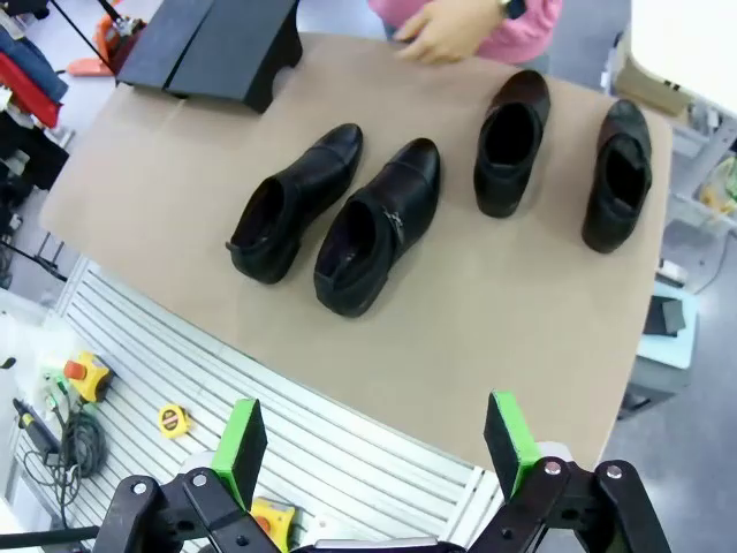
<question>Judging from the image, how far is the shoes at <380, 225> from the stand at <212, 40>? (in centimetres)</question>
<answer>Approx. 54.7 centimetres</answer>
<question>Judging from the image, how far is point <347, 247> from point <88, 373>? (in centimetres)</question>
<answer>Approx. 62.0 centimetres</answer>
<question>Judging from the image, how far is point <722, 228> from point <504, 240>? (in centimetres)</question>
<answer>Approx. 139.9 centimetres</answer>
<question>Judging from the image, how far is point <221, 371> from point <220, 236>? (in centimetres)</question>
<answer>Approx. 24.5 centimetres</answer>
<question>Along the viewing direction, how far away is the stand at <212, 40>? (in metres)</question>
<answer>Approx. 0.673 metres</answer>
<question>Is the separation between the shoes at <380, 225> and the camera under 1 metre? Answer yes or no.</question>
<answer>Yes</answer>
